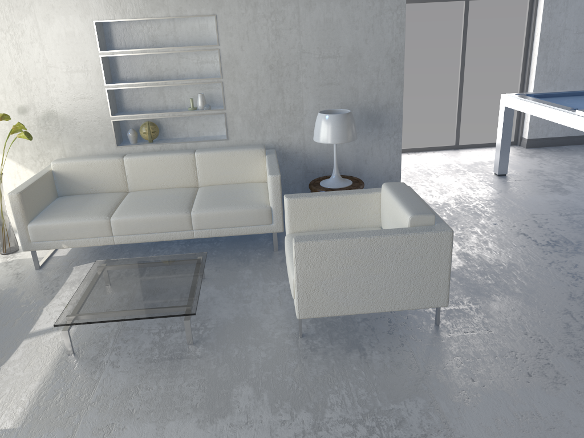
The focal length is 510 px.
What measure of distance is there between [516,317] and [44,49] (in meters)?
3.83

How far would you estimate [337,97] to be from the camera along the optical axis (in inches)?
166

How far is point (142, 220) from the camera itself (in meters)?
3.58

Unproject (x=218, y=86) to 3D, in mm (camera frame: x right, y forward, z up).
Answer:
(-626, 4318, 1132)

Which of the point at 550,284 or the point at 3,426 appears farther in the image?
the point at 550,284

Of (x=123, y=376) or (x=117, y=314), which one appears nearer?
(x=123, y=376)

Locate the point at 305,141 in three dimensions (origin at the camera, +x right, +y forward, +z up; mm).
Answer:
(120, 4331, 662)

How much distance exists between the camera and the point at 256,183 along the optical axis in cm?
412

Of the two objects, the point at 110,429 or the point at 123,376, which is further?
the point at 123,376

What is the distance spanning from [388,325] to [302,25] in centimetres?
247

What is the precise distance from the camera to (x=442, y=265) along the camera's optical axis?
2.56 metres

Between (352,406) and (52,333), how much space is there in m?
1.77

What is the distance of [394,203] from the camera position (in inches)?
109

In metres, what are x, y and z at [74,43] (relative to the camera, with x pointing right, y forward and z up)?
(-1.68, 3.91, 1.36)

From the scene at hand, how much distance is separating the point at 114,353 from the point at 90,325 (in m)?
0.37

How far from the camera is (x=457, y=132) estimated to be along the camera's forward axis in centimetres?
627

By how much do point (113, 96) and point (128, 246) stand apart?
50.4 inches

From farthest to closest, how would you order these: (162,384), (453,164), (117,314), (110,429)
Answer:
1. (453,164)
2. (117,314)
3. (162,384)
4. (110,429)

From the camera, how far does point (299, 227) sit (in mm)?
3136

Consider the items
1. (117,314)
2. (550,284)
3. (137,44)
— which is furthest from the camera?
(137,44)

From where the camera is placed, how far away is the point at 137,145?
423cm

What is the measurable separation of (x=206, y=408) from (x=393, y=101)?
9.81 ft

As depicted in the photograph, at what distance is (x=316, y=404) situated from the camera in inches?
88.5
